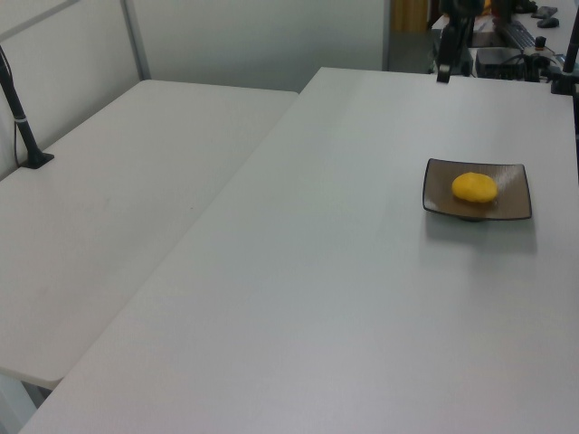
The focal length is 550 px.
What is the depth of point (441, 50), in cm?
94.4
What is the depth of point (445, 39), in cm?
93.3
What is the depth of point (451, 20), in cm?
94.3
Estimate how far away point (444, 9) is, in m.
0.94
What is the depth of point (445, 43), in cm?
93.6
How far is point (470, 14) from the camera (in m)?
0.93
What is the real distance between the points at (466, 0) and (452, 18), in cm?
3.6
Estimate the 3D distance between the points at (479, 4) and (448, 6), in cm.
4.9
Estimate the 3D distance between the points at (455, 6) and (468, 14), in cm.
2.5
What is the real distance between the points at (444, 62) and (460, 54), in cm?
12.0
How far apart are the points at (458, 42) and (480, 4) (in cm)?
7.1
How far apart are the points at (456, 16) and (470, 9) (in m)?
0.03
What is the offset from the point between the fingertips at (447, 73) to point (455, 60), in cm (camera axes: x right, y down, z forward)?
2.2, -3.2, 2.3
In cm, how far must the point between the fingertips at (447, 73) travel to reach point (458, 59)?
4.7
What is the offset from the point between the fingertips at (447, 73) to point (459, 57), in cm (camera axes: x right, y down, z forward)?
2.7, -3.6, 1.7
